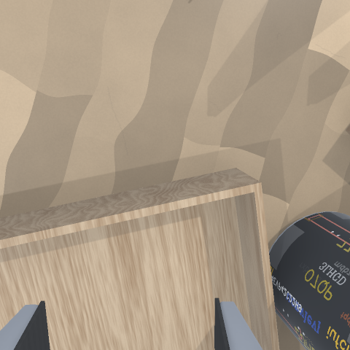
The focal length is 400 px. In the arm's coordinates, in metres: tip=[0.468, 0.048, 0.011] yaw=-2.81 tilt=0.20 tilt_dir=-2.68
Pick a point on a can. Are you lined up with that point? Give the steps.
Can: at (339, 284)
Going straight down, the gripper lands at: (113, 223)
Offset right in the image ≈ 0.086 m
Offset up in the image ≈ -0.023 m
Image right, in the arm's axes = (cos(yaw), sin(yaw)) = (cos(-2.81), sin(-2.81)) = (-0.946, -0.326)
Image up, in the arm's axes = (-sin(yaw), cos(yaw)) = (0.326, -0.946)
Move = offset right * image right + offset up * image up = 0.086 * (-0.946, -0.326) + (-0.023) * (0.326, -0.946) = (-0.089, -0.006) m
New position = tip + move = (0.468, 0.048) + (-0.089, -0.006) = (0.379, 0.042) m
Length of the move = sqrt((-0.089)^2 + (-0.006)^2) = 0.089 m
Lined up (within 0.02 m)? 0.089 >= 0.02, so no
